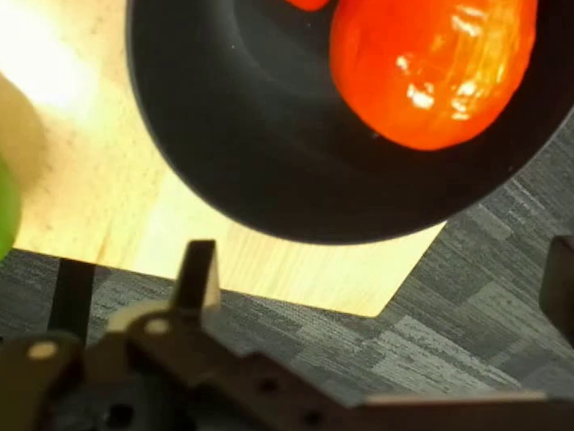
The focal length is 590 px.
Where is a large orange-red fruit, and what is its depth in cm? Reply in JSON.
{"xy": [435, 48], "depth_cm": 20.1}
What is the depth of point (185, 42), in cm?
23.4
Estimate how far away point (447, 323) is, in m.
1.789
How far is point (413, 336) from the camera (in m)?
1.812
